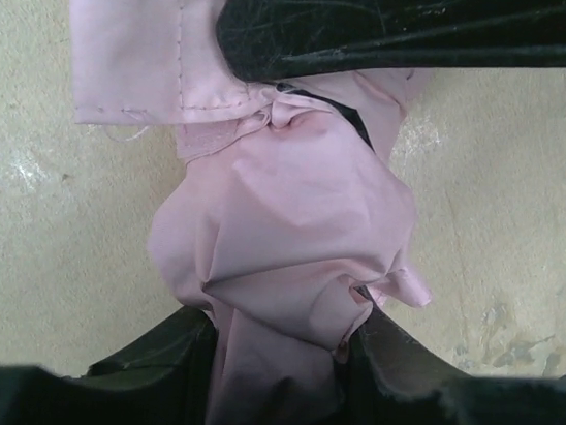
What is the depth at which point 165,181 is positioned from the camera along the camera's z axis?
144 mm

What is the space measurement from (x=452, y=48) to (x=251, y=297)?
0.057m

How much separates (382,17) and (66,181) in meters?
0.109

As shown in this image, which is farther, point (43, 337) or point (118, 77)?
point (43, 337)

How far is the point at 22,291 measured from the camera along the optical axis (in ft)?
0.477

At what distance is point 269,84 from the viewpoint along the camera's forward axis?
9.2 cm

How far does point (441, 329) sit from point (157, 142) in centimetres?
13.0

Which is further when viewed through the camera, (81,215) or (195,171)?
(81,215)

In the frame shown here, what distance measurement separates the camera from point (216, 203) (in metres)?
0.090

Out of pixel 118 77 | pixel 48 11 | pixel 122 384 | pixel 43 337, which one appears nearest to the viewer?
pixel 122 384

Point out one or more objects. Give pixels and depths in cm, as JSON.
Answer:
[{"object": "umbrella", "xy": [284, 223], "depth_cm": 8.6}]

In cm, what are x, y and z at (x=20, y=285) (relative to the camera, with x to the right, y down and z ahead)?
(-8.2, 2.3, 14.5)

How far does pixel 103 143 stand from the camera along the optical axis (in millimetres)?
138

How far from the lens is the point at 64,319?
0.150 meters

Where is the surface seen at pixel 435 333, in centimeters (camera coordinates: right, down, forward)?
(6.2, 4.9, 17.8)

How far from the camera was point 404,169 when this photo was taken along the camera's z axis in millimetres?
157

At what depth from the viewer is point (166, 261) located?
0.094 m

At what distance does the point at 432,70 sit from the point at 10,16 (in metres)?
0.128
